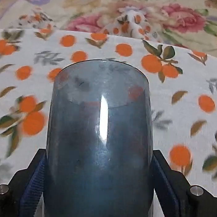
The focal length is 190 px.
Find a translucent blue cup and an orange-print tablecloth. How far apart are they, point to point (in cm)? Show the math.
Translucent blue cup: at (98, 154), depth ≈ 8.7 cm
Orange-print tablecloth: at (196, 120), depth ≈ 16.8 cm
Offset across the image ≈ 9.6 cm
Depth offset = 16.8 - 8.7 = 8.1 cm
Total distance = sqrt(offset across the image^2 + depth offset^2) = sqrt(9.6^2 + 8.1^2) = 12.6 cm
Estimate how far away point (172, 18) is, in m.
0.672
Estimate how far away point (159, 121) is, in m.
0.170
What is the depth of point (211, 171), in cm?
14.1
